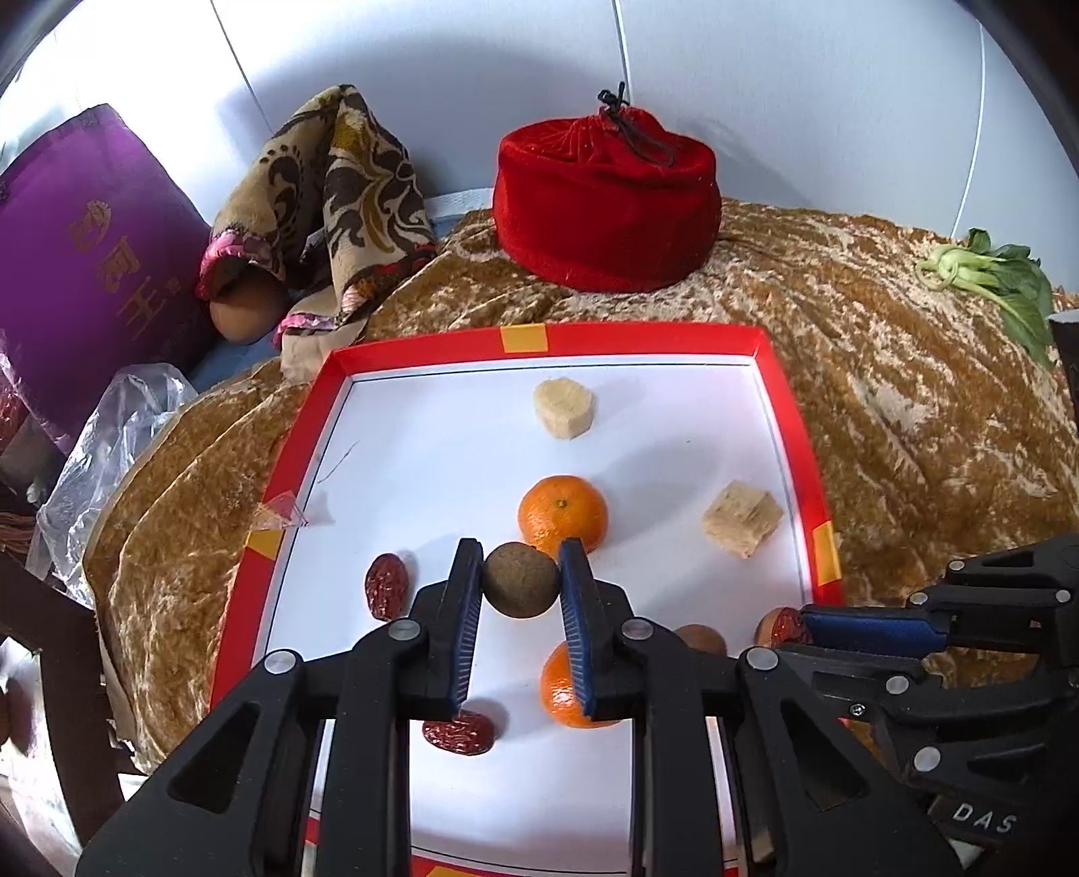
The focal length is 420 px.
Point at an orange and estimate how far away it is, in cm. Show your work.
Pixel: (564, 517)
Edges: (519, 526), (606, 505)
Size in the image = √((606 - 519)² + (526 - 505)²) = 89 px
Physical size ≈ 3.5 cm
Depth = focal length · physical size / size in the image = 420 · 3.5 / 89 = 16.5 cm
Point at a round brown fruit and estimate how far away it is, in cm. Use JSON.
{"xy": [523, 581], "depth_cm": 10.7}
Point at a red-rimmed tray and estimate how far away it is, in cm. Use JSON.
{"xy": [697, 421], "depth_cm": 19.8}
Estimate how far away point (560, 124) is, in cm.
26.7
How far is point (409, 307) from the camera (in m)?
0.27
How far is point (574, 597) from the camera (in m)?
0.09
